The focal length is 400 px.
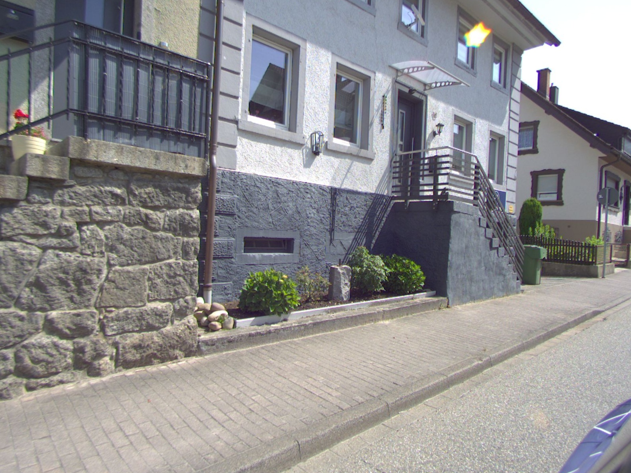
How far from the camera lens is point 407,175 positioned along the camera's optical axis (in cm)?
784

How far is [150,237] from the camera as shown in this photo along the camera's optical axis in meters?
3.64

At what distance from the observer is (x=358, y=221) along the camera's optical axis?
24.3 ft

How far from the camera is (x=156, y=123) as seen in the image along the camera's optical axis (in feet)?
11.8

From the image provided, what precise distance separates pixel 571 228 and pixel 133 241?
66.8 ft

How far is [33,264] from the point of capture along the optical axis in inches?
117

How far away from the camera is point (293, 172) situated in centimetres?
643

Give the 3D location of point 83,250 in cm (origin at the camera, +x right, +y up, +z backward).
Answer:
(-197, -12, -324)

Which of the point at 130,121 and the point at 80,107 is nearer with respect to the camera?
the point at 80,107

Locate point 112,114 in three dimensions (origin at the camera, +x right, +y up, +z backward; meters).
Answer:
(-1.74, 1.01, -3.27)

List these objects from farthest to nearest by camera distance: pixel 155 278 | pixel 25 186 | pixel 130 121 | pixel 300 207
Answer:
1. pixel 300 207
2. pixel 155 278
3. pixel 130 121
4. pixel 25 186

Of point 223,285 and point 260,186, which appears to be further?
point 260,186

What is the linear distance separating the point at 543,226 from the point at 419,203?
34.9 feet

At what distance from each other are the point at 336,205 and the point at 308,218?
2.32 ft

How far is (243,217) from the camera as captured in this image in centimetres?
569

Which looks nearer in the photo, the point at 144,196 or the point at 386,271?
the point at 144,196

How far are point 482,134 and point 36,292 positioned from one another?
1062cm

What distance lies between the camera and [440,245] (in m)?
7.48

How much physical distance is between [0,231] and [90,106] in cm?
119

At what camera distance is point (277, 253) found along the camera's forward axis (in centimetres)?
617

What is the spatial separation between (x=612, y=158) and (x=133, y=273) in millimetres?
22283

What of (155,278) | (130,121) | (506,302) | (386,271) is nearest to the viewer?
(130,121)

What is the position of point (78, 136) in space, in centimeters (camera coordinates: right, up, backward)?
(-192, 78, -307)
